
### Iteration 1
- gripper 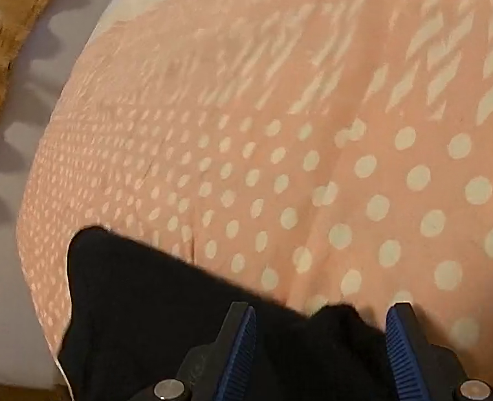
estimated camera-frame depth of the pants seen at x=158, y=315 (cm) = 21.2
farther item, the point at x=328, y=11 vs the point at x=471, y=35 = point at x=328, y=11

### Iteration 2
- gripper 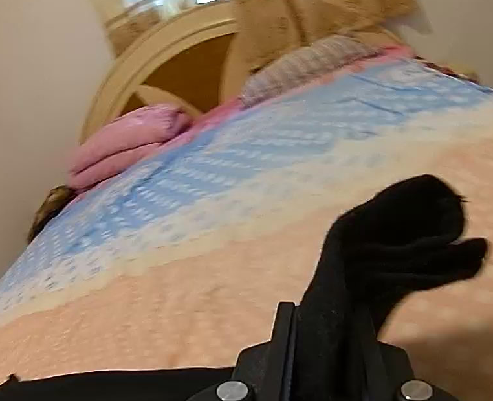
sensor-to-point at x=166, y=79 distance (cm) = 199.8
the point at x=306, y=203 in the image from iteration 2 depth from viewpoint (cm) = 54.0

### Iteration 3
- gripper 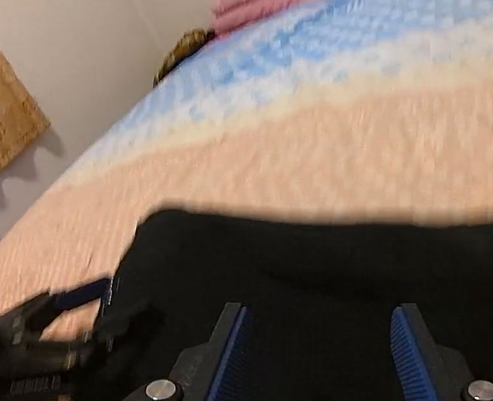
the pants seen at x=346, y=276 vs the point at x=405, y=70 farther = point at x=405, y=70
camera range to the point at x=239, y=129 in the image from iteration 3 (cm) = 56.6
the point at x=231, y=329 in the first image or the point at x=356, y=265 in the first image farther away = point at x=356, y=265 in the first image
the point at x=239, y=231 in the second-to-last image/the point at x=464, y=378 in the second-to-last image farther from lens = point at x=239, y=231 in the second-to-last image
